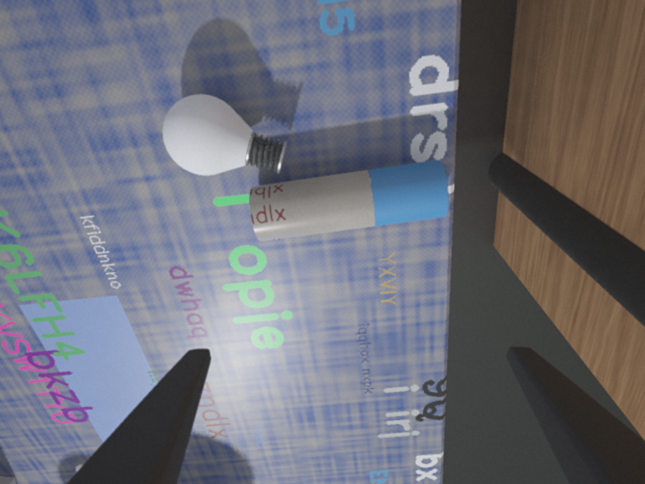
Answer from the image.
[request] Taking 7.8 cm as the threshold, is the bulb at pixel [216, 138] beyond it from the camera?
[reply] yes
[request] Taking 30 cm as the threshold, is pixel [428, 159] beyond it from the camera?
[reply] no
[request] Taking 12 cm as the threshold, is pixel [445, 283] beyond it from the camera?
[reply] yes
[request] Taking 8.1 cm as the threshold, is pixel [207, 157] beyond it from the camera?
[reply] yes
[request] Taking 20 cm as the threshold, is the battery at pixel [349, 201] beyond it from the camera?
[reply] no
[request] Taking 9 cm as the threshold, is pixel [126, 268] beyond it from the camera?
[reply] yes
